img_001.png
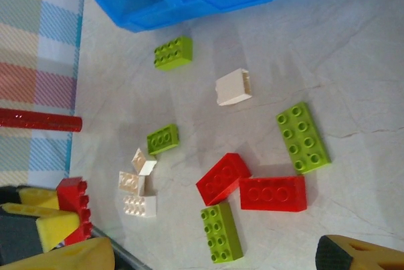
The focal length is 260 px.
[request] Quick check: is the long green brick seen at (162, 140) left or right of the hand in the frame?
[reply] Left.
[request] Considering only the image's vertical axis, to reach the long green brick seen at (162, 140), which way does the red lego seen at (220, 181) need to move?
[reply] Up.
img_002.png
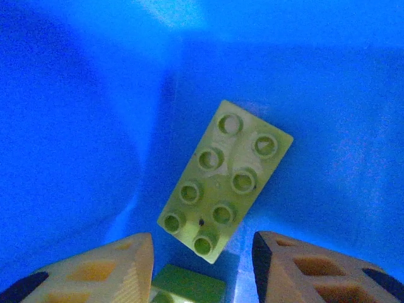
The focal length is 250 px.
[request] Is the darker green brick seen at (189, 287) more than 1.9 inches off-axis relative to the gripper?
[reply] No.
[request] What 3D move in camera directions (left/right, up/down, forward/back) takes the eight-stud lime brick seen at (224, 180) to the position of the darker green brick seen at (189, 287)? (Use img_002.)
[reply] Left: 0.6 inches, down: 1.9 inches, forward: 0.3 inches.
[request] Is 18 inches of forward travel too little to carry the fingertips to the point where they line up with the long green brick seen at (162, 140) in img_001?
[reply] No.
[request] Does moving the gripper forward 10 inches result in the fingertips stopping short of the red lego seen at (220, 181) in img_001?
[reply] No.
